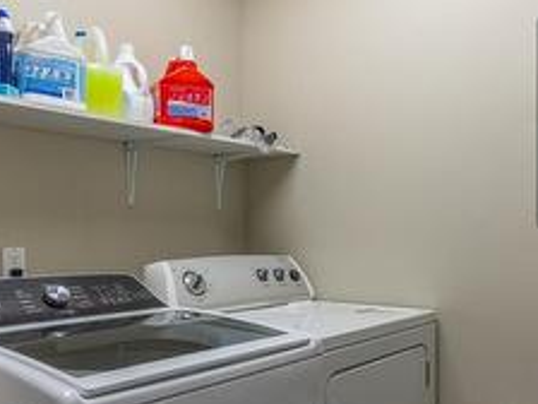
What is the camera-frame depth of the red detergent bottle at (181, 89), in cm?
219.1
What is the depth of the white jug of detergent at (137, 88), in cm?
206.9
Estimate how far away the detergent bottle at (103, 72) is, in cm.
196.3
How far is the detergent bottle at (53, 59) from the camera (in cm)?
177.1
